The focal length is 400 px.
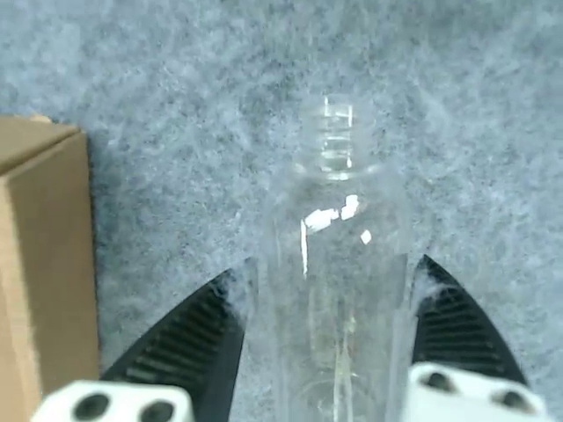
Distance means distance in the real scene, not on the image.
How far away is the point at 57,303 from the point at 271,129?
8.0 centimetres

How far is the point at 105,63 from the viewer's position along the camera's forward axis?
0.365 feet

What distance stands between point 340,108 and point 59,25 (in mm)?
80

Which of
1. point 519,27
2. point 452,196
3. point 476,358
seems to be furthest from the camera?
point 452,196

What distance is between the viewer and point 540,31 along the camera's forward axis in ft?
0.347

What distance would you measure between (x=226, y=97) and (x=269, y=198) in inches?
1.30

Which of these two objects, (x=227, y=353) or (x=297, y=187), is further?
(x=297, y=187)

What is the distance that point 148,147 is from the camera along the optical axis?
0.401 feet

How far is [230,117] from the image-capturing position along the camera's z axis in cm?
11.7

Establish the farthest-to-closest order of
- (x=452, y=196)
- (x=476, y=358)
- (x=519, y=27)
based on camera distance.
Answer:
(x=452, y=196), (x=519, y=27), (x=476, y=358)

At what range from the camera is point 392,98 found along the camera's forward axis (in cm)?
11.4

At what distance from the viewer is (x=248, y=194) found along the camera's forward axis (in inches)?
5.07

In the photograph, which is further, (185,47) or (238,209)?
(238,209)

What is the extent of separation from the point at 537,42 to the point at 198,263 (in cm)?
12.3

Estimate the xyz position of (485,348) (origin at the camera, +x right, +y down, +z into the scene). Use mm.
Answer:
(44, 30, 85)

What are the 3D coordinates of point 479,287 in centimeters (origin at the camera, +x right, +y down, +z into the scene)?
(7.2, 2.8, 14.4)

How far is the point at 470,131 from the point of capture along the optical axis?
0.118 meters

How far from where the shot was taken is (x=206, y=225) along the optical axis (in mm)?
134

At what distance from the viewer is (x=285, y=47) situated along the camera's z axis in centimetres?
10.8

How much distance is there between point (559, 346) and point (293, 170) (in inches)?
5.08

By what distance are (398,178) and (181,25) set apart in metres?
0.076

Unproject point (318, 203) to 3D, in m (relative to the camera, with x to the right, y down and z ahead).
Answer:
(0.011, -0.002, 0.120)
